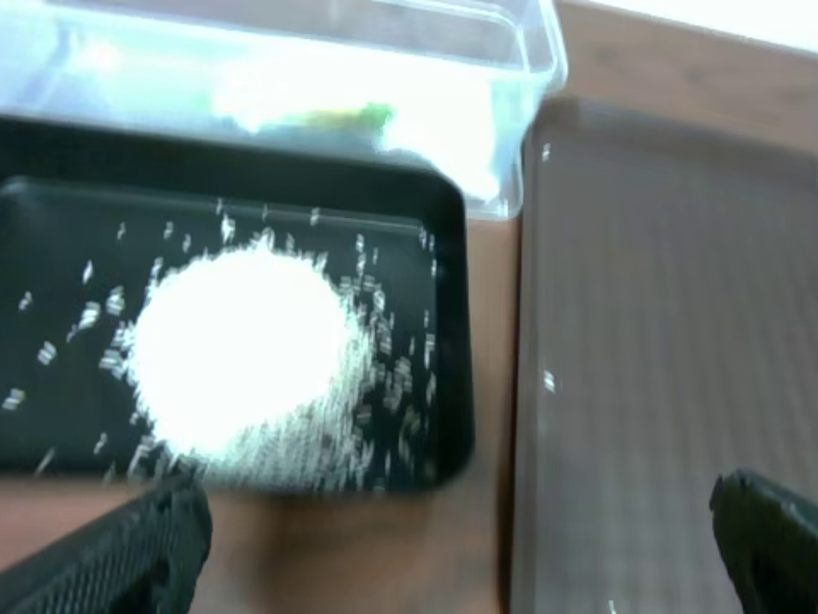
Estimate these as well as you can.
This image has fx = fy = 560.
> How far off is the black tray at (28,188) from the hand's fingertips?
13.3 inches
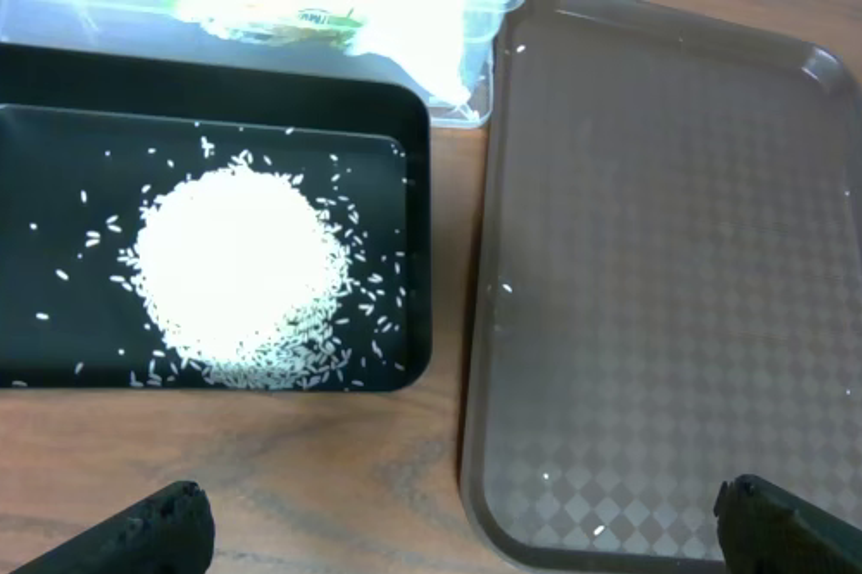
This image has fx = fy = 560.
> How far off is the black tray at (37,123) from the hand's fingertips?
14.5 inches
